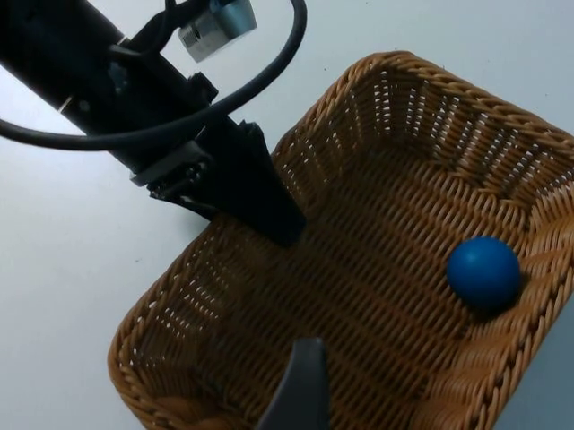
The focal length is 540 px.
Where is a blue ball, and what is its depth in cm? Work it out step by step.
Pixel: (482, 272)
Edges: (484, 237), (484, 311)
Span in pixels = 311 − 237 = 74 px
Actual span ≈ 4.7 cm
Depth = focal length × actual span ÷ span in pixels = 540 × 4.7 ÷ 74 = 34.3 cm
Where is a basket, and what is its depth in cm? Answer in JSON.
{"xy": [409, 163], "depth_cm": 41.9}
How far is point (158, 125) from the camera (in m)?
0.259
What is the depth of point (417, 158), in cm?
42.1
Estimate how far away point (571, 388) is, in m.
0.348
